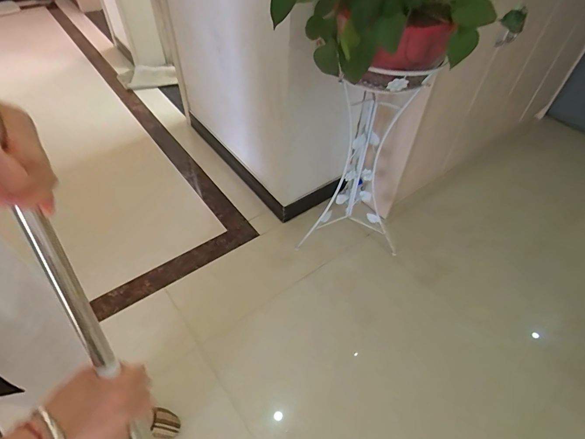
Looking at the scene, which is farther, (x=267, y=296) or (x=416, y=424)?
(x=267, y=296)

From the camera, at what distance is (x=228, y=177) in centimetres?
173.8

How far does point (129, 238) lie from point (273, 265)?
73.5 cm

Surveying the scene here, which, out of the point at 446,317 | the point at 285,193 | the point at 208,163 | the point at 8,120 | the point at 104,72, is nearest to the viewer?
the point at 8,120

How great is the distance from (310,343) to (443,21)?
1.007m

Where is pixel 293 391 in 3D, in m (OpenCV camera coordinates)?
(0.003, 0.545, 1.109)

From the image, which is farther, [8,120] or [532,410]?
[532,410]

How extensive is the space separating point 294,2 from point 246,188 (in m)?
1.042

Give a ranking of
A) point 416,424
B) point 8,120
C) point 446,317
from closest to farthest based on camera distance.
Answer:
point 8,120, point 416,424, point 446,317

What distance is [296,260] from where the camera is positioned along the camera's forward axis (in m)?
1.385

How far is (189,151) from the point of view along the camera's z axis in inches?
72.21

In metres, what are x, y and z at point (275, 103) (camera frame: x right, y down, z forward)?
(-0.061, -0.407, 1.234)

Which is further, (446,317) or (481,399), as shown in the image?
(446,317)

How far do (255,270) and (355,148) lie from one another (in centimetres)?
59.3

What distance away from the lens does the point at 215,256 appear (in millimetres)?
1394

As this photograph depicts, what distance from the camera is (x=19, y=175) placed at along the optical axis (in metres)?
0.270

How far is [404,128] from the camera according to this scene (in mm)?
1194

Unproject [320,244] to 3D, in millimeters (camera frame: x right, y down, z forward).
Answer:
(112, 100, 1418)

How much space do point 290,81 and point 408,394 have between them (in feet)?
3.472

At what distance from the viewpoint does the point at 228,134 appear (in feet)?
5.323

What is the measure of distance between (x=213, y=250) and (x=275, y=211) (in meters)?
0.313

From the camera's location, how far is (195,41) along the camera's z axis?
145.4 centimetres

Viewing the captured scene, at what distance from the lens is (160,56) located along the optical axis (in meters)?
2.319
